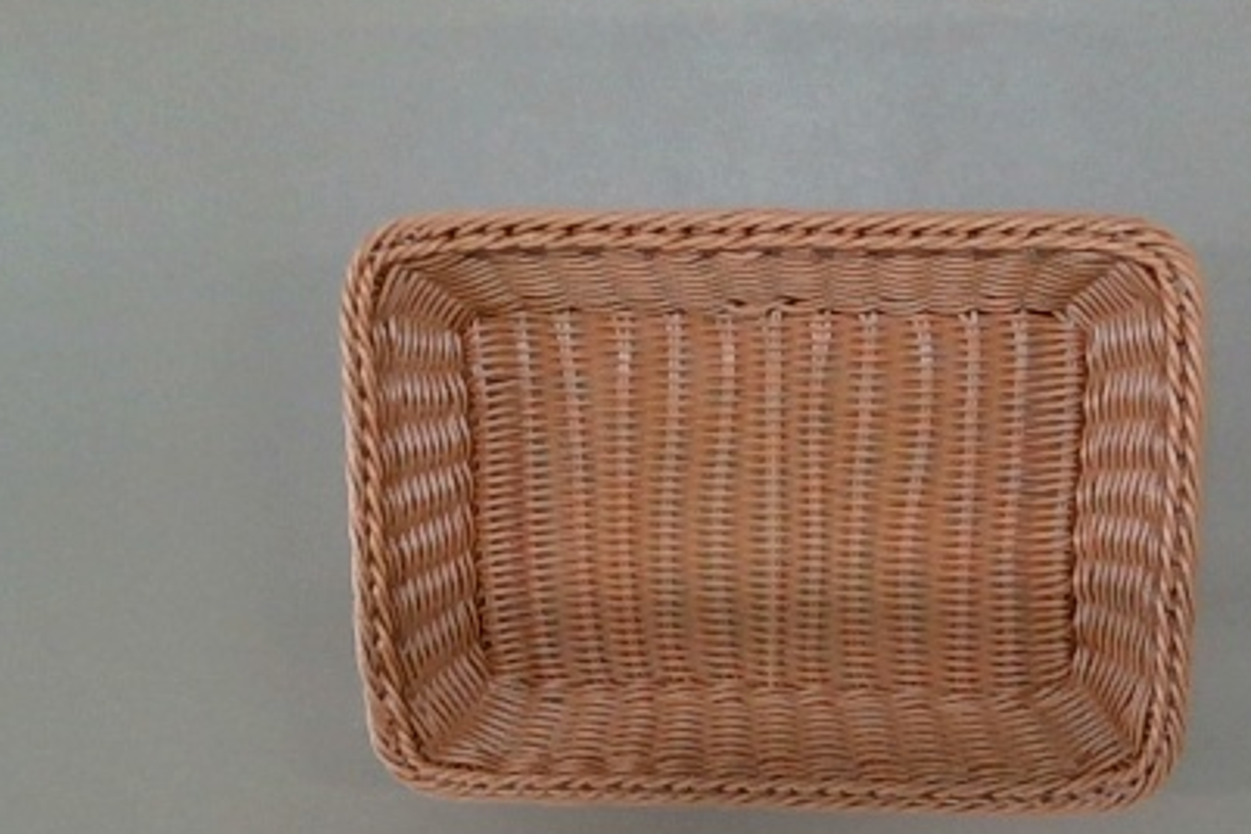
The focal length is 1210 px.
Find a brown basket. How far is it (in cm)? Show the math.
Location: (791, 508)
Edges: (354, 505), (1194, 515)
Size in the image = sqrt((1194 - 354)^2 + (515 - 505)^2) = 840 px
True size ≈ 34.4 cm
Depth = focal length * true size / size in the image = 1210 * 34.4 / 840 = 49.6 cm
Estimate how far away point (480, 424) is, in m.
0.548
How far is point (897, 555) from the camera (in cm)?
55.1
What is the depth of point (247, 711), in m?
0.579
